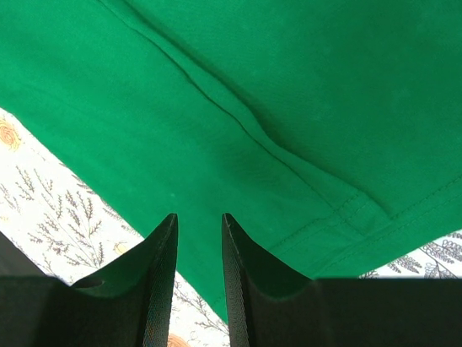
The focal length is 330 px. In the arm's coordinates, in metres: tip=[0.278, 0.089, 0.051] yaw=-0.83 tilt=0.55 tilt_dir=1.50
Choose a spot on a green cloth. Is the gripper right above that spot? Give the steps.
Green cloth: at (294, 102)
Where the gripper would land: (226, 182)
Error right in the image ≈ 0.030 m
Error up in the image ≈ 0.048 m
Image right, in the arm's axes = (cos(yaw), sin(yaw)) = (cos(-0.83), sin(-0.83)) = (0.675, -0.738)
Image up, in the arm's axes = (-sin(yaw), cos(yaw)) = (0.738, 0.675)
Move = error right * image right + error up * image up = 0.030 * (0.675, -0.738) + 0.048 * (0.738, 0.675) = (0.056, 0.010) m
New position = tip + move = (0.278, 0.089) + (0.056, 0.010) = (0.334, 0.099) m
Distance to move = sqrt(0.056^2 + 0.010^2) = 0.057 m
Lined up (within 0.02 m)? 0.057 >= 0.02, so no
